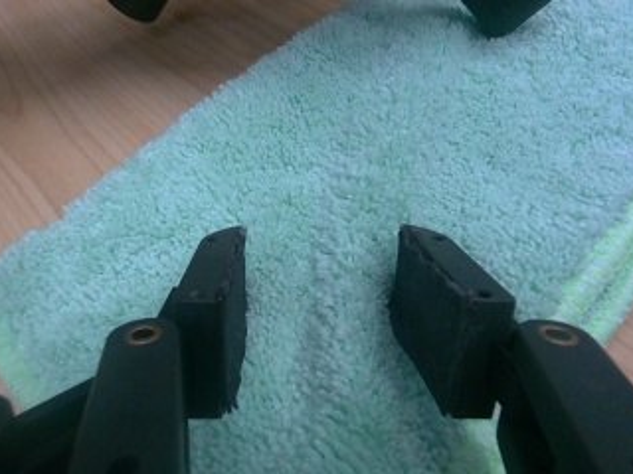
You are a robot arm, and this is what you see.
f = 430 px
I want to know how far the flat towel at x=361, y=127 is from the camera. Measure in centimetres. Digits only.

13.4

am i right that the spot at pixel x=347, y=232 is further from camera than the spot at pixel x=26, y=151

no

Ranking the spot at pixel x=117, y=340 and the spot at pixel x=359, y=186 by distance from the camera, which comes out farther?

spot at pixel x=359, y=186

Can you tell if the spot at pixel x=509, y=145 is more than 7 cm away from the camera?

yes

What is the distance between the camera and the spot at pixel x=234, y=386, in centimetres? Digits only.

7.8

How far away from the viewer does the spot at pixel x=303, y=421 sit, in centimetres? Digits only.

8.2

how far apart the spot at pixel x=303, y=421 and the flat towel at x=361, y=127
Measure in centimetres. Digits only.

8.8

